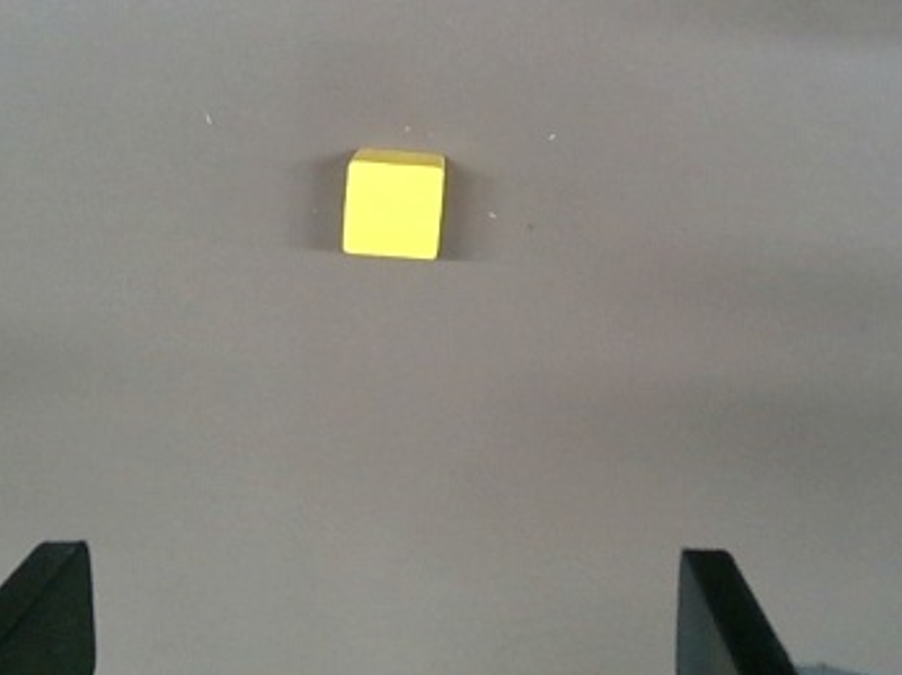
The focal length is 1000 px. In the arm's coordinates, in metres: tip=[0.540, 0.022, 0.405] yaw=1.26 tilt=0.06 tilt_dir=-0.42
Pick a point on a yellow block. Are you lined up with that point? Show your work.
Yellow block: pixel (394, 187)
Going straight down, the gripper lands at: (437, 207)
Gap right in the image ≈ -0.022 m
Gap up in the image ≈ 0.011 m
Image right, in the arm's axes = (cos(yaw), sin(yaw)) = (cos(1.26), sin(1.26)) = (0.306, 0.952)
Image up, in the arm's axes = (-sin(yaw), cos(yaw)) = (-0.952, 0.306)
Move = gap right × image right + gap up × image up = -0.022 × (0.306, 0.952) + 0.011 × (-0.952, 0.306) = (-0.017, -0.018) m
Target = tip + move = (0.540, 0.022) + (-0.017, -0.018) = (0.523, 0.004) m
Distance to move = √((-0.017)² + (-0.018)²) = 0.025 m
Lined up (within 0.02 m)? 0.025 ≥ 0.02, so no
